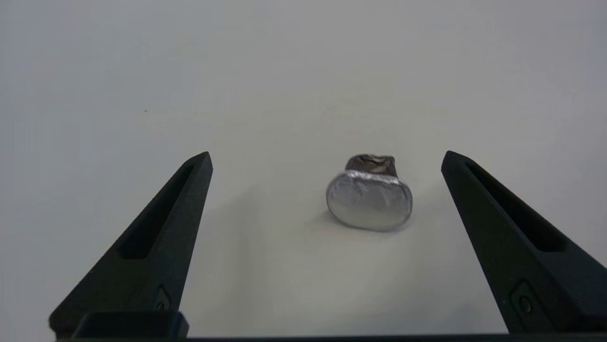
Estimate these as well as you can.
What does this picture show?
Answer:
It shows a view from a gripper with two black fingers on either side of a small, shiny grey object resting on a bare, light-coloured surface.
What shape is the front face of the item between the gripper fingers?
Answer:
Its front face is a rounded oval.
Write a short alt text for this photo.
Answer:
A small silvery object with a dark back part sits on a plain pale surface between two black gripper fingers.
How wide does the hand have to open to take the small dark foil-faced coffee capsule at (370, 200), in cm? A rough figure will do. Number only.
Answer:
3
